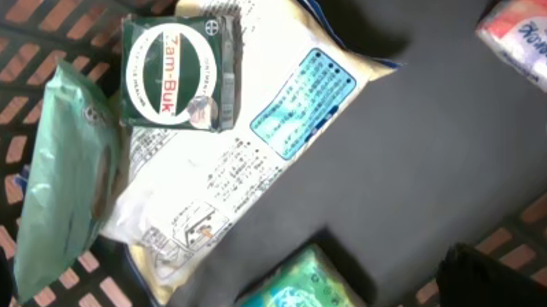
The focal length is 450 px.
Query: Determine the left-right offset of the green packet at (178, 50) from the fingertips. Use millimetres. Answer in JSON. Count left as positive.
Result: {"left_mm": 22}
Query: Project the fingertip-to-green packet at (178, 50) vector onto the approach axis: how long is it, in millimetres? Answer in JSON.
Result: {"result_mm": 167}
